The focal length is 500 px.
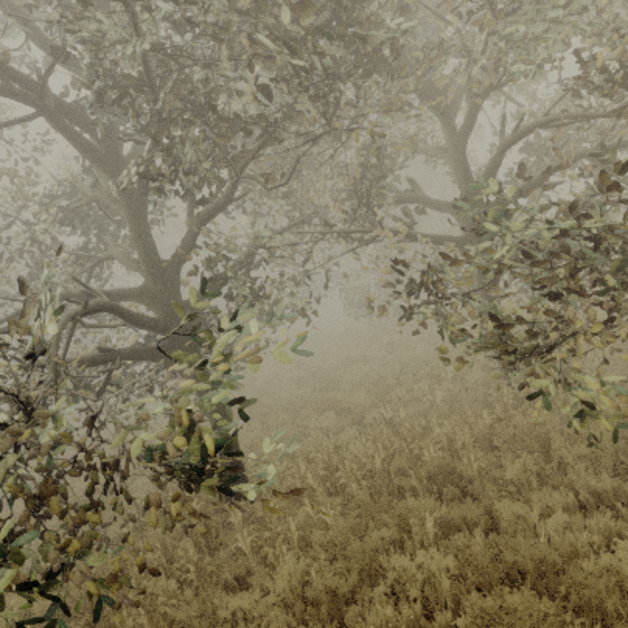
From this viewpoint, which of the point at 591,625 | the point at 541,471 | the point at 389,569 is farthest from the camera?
the point at 541,471

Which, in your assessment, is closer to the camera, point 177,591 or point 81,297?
point 177,591

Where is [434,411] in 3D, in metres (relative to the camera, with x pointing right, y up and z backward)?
(2.36, -1.93, -9.92)

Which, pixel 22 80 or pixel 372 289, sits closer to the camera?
pixel 22 80

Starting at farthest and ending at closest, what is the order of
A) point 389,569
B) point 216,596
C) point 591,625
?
point 216,596
point 389,569
point 591,625

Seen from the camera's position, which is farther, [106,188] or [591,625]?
[106,188]

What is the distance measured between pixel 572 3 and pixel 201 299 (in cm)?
646

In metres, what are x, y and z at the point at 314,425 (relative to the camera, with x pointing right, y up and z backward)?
(0.00, -2.59, -11.55)

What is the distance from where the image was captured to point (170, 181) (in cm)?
656

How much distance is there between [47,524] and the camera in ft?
34.3

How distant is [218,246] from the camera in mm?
8566

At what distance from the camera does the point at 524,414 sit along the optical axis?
761 cm

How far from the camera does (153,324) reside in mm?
7826

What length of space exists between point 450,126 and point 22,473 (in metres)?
8.63

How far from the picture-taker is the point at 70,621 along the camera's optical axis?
6589 millimetres

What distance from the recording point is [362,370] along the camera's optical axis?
1533cm

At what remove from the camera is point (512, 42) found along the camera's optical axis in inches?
248

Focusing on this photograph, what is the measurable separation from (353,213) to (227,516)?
5691mm

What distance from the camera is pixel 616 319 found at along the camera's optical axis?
490 cm

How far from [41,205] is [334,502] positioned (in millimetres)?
8915

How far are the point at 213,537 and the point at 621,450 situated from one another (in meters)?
5.75

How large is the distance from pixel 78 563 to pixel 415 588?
3.27 m

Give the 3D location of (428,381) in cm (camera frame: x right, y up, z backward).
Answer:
(272, -163, -1206)
